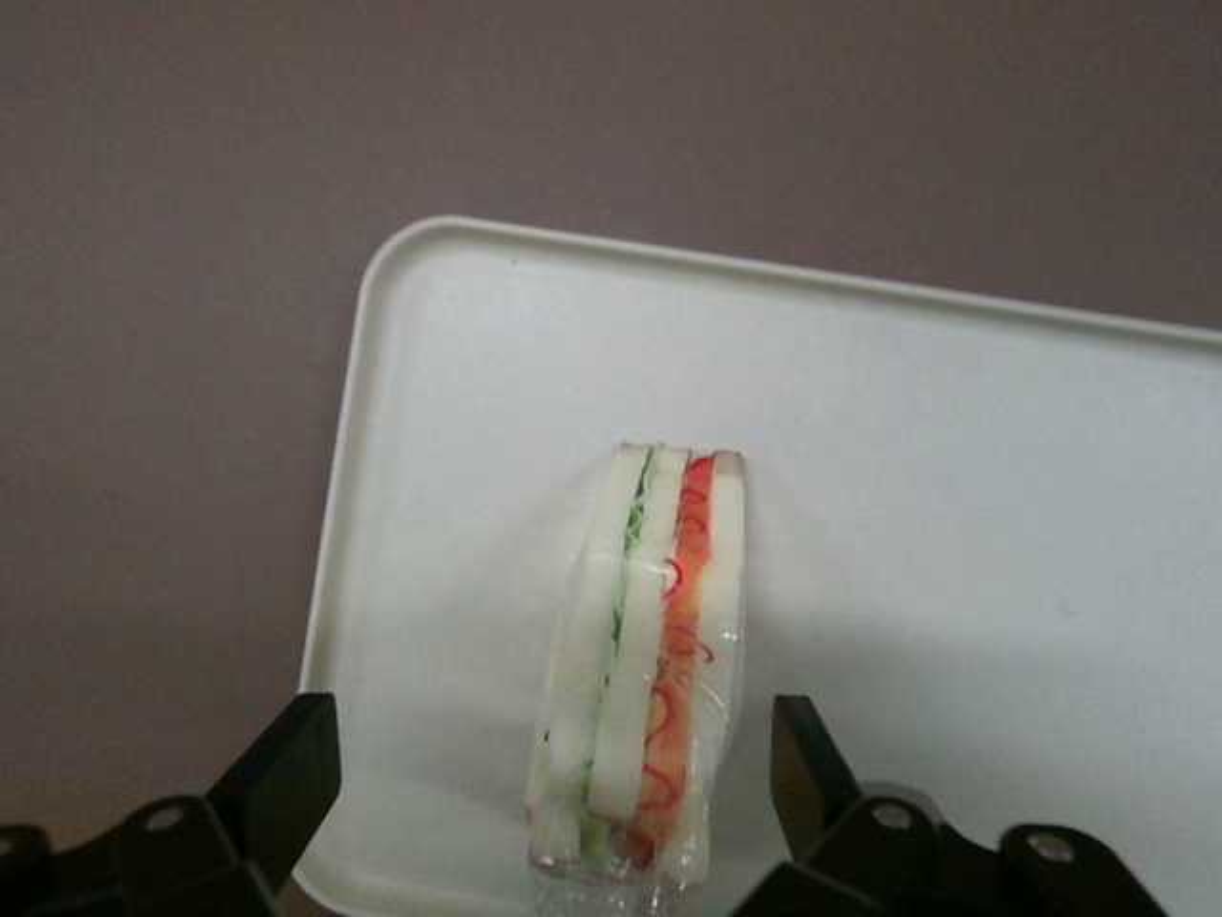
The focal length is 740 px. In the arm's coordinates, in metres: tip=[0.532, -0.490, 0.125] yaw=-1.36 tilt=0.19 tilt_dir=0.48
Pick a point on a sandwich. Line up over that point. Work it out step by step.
Sandwich: pixel (646, 669)
Where the gripper would land: (580, 659)
Gap right in the image ≈ 0.019 m
Gap up in the image ≈ -0.003 m
Image right, in the arm's axes = (cos(yaw), sin(yaw)) = (cos(-1.36), sin(-1.36)) = (0.209, -0.978)
Image up, in the arm's axes = (-sin(yaw), cos(yaw)) = (0.978, 0.209)
Move = gap right × image right + gap up × image up = 0.019 × (0.209, -0.978) + (-0.003) × (0.978, 0.209) = (0.001, -0.019) m
Target = tip + move = (0.532, -0.490) + (0.001, -0.019) = (0.533, -0.509) m
Length of the move = √(0.001² + (-0.019)²) = 0.019 m
Lined up before moving (within 0.02 m)? 0.019 < 0.02, so yes
